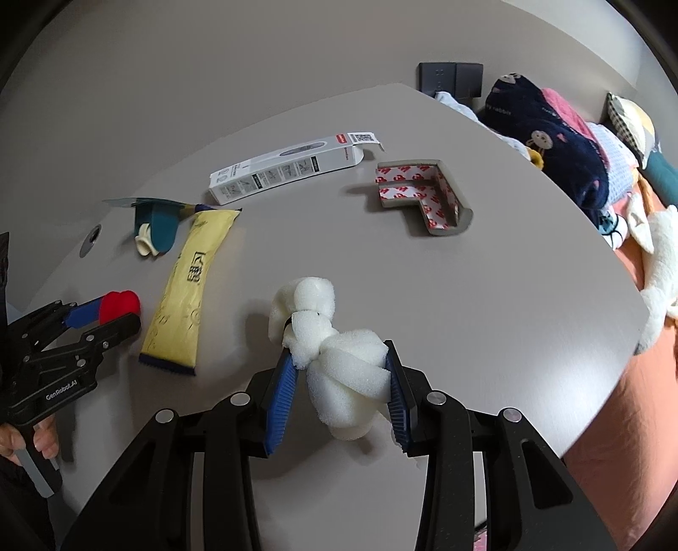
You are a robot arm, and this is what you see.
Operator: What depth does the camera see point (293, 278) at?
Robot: 0.180 metres
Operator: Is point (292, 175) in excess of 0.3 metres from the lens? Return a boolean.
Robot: false
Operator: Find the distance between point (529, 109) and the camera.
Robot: 0.293 metres
